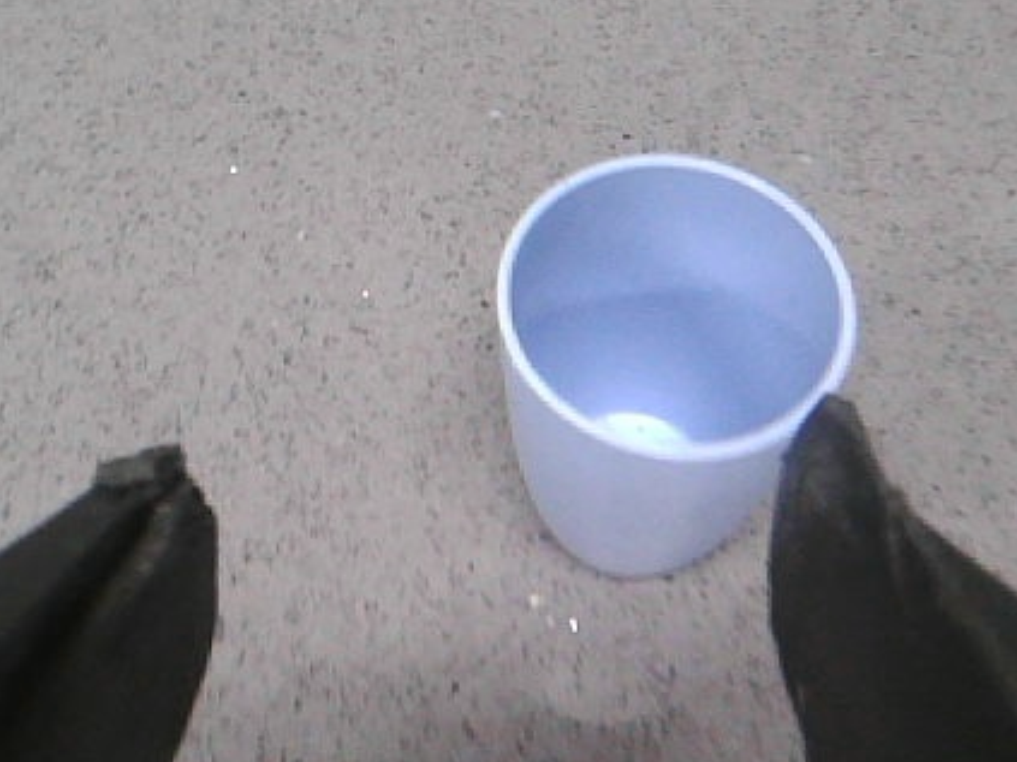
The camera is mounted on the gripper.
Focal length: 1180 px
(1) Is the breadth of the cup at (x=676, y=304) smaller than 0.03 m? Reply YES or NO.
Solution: NO
